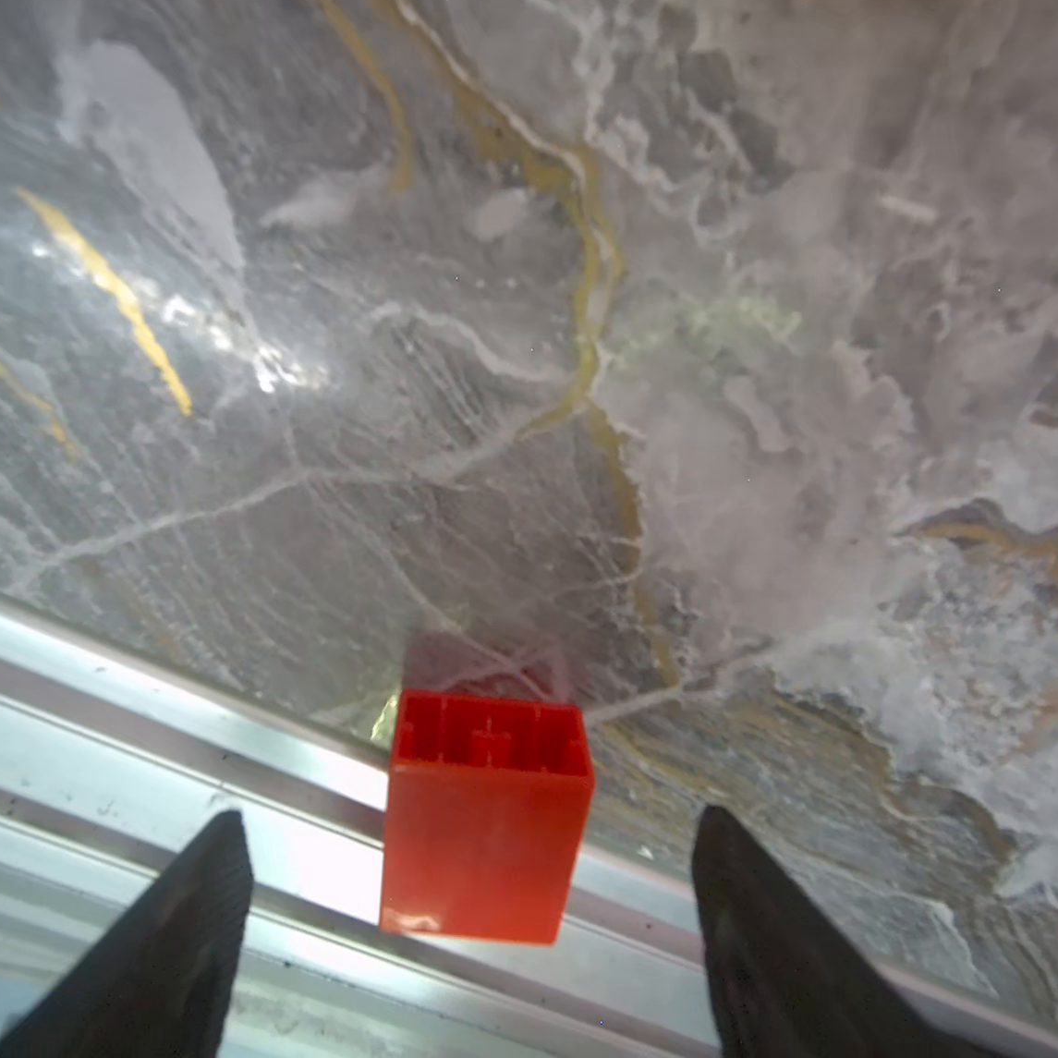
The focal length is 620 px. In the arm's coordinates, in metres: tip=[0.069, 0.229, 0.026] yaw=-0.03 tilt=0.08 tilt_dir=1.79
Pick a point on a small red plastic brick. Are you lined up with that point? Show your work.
Small red plastic brick: pixel (484, 764)
Spot straight below the gripper: (465, 827)
Gap right in the picture ≈ 0.004 m
Gap up in the picture ≈ 0.008 m
Picture right, in the arm's axes = (cos(yaw), sin(yaw)) = (cos(-0.03), sin(-0.03)) = (1.000, -0.030)
Picture up, in the arm's axes = (-sin(yaw), cos(yaw)) = (0.030, 1.000)
Move = gap right × picture right + gap up × picture up = 0.004 × (1.000, -0.030) + 0.008 × (0.030, 1.000) = (0.004, 0.008) m
Goal = tip + move = (0.069, 0.229) + (0.004, 0.008) = (0.073, 0.237) m
Length of the move = √(0.004² + 0.008²) = 0.009 m
Lined up (within 0.02 m)? 0.009 < 0.02, so yes
